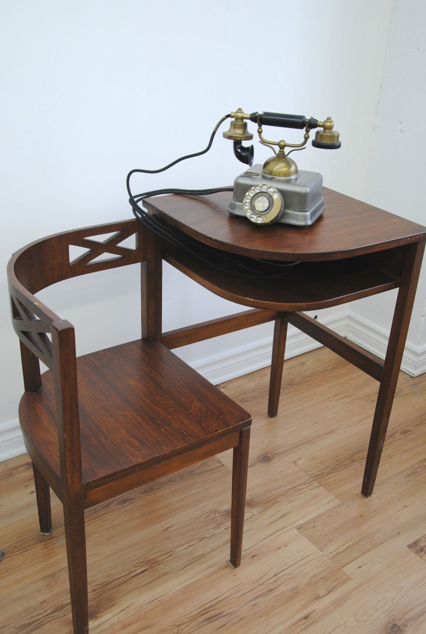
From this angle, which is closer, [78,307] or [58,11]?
[58,11]

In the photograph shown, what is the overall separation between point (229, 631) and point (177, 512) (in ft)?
1.21

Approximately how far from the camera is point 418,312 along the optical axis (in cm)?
223

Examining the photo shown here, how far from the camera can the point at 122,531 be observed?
1.58 m

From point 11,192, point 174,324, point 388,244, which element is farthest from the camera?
point 174,324

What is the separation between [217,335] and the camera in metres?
1.68

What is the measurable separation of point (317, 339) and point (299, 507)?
471mm

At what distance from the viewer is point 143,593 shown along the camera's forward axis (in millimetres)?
1417

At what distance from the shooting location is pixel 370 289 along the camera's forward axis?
1.37 m

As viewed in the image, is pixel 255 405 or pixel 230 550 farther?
pixel 255 405

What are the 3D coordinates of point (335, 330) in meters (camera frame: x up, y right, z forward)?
(-0.06, 0.51, 2.53)

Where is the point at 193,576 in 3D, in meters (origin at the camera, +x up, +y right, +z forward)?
(-0.62, -0.05, 1.47)

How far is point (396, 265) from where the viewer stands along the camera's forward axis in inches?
57.3

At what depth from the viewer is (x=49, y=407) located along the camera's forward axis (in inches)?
51.1

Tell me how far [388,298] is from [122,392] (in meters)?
1.35

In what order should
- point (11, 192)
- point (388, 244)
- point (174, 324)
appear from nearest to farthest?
point (388, 244)
point (11, 192)
point (174, 324)

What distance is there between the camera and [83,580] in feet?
3.95

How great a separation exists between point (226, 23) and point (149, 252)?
730 millimetres

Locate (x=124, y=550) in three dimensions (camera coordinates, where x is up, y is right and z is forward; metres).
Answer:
(-0.58, -0.22, 1.53)

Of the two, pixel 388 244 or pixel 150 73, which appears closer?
pixel 388 244

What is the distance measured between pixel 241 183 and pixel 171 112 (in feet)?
1.63

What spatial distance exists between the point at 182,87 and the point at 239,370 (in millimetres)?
1026

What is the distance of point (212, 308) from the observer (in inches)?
82.3
